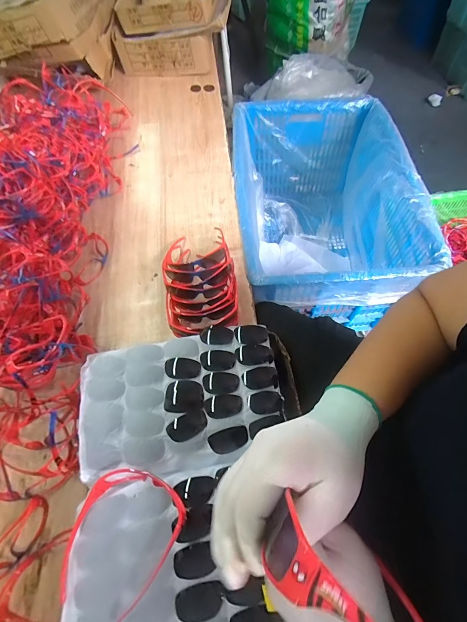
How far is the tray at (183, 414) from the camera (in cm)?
46.2
